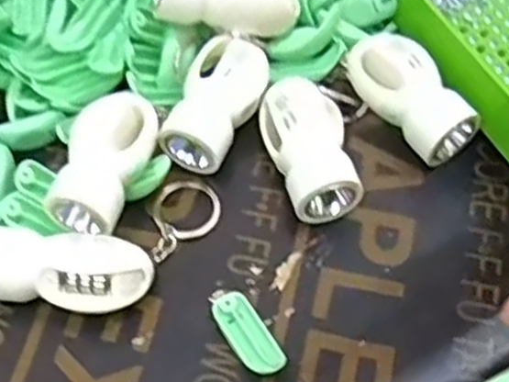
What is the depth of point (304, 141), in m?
0.31
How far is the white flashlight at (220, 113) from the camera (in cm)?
33.5
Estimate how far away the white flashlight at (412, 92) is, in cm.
33.4
